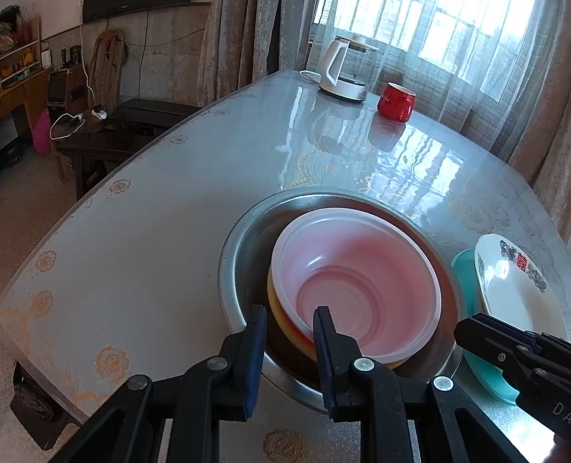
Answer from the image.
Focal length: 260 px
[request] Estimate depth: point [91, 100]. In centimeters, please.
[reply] 127.0 cm
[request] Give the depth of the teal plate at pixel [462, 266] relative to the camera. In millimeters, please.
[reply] 245 mm
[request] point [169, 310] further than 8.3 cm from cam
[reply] Yes
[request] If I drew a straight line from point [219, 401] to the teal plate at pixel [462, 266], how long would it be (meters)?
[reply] 0.283 m
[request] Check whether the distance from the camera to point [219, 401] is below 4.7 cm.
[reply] No
